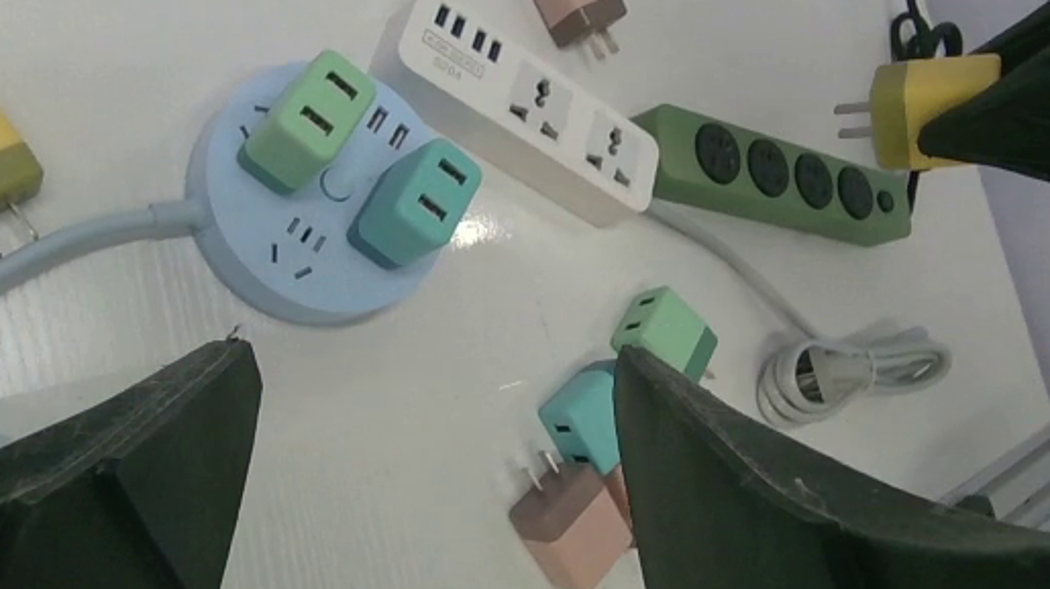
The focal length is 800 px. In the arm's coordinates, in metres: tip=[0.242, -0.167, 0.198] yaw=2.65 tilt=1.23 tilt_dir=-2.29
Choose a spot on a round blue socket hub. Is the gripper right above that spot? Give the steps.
Round blue socket hub: pixel (270, 237)
Going straight down, the gripper lands at: (186, 419)
Offset right in the picture: about 0.018 m
Offset up in the picture: about 0.068 m
Picture right, in the arm's axes = (cos(yaw), sin(yaw)) = (cos(2.65), sin(2.65)) = (-0.882, 0.472)
Picture up, in the arm's axes = (-sin(yaw), cos(yaw)) = (-0.472, -0.882)
Move = offset right * picture right + offset up * picture up = 0.018 * (-0.882, 0.472) + 0.068 * (-0.472, -0.882) = (-0.048, -0.051) m
Goal = tip + move = (0.242, -0.167) + (-0.048, -0.051) = (0.194, -0.218) m
Distance to move = sqrt((-0.048)^2 + (-0.051)^2) = 0.070 m
Lined up (within 0.02 m)? 0.070 >= 0.02, so no
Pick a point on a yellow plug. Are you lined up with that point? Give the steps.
Yellow plug: pixel (916, 111)
Going straight down, the gripper lands at: (186, 419)
Offset right in the picture: about 0.227 m
Offset up in the picture: about 0.120 m
Picture right, in the arm's axes = (cos(yaw), sin(yaw)) = (cos(2.65), sin(2.65)) = (-0.882, 0.472)
Picture up, in the arm's axes = (-sin(yaw), cos(yaw)) = (-0.472, -0.882)
Move = offset right * picture right + offset up * picture up = 0.227 * (-0.882, 0.472) + 0.120 * (-0.472, -0.882) = (-0.257, 0.001) m
Goal = tip + move = (0.242, -0.167) + (-0.257, 0.001) = (-0.015, -0.166) m
Distance to move = sqrt((-0.257)^2 + 0.001^2) = 0.257 m
Lined up (within 0.02 m)? 0.257 >= 0.02, so no
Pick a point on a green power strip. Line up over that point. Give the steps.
Green power strip: pixel (771, 174)
Going straight down, the gripper lands at: (186, 419)
Offset right in the picture: about 0.322 m
Offset up in the picture: about 0.162 m
Picture right, in the arm's axes = (cos(yaw), sin(yaw)) = (cos(2.65), sin(2.65)) = (-0.882, 0.472)
Picture up, in the arm's axes = (-sin(yaw), cos(yaw)) = (-0.472, -0.882)
Move = offset right * picture right + offset up * picture up = 0.322 * (-0.882, 0.472) + 0.162 * (-0.472, -0.882) = (-0.360, 0.009) m
Goal = tip + move = (0.242, -0.167) + (-0.360, 0.009) = (-0.118, -0.158) m
Distance to move = sqrt((-0.360)^2 + 0.009^2) = 0.360 m
Already lined up (within 0.02 m)? 0.360 >= 0.02, so no
